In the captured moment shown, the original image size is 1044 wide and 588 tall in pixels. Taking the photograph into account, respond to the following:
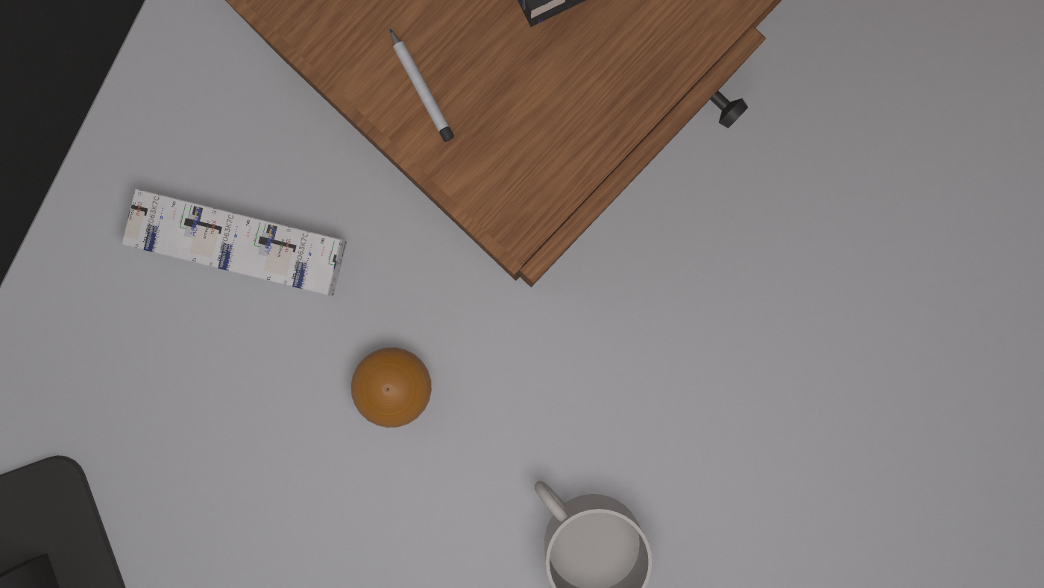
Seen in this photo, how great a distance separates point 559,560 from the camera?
127.9cm

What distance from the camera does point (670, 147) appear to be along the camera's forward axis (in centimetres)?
128.6

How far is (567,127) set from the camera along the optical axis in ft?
3.328

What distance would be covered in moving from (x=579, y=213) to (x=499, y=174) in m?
0.065

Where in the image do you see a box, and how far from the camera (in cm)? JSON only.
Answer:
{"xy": [234, 242], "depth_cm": 124.6}

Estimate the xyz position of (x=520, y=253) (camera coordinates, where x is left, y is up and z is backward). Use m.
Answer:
(0.001, 0.030, -1.014)

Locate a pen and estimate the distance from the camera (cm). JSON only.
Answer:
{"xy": [421, 88], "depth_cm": 100.6}

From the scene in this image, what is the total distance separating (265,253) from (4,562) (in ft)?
1.233

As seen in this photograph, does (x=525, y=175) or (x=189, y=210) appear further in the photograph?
(x=189, y=210)

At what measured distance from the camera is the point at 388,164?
1286 millimetres

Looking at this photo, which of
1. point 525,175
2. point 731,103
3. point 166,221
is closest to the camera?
point 525,175

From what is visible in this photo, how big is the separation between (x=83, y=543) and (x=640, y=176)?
615 mm

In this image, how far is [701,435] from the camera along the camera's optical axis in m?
1.284

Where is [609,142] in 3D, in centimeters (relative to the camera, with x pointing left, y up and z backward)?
(-6.4, 11.1, -101.4)

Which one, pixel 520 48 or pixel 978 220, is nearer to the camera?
pixel 520 48

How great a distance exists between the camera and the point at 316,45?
3.329ft

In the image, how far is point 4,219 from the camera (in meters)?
2.122

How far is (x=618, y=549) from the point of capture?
1.279 m

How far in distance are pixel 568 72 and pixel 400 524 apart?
19.09 inches
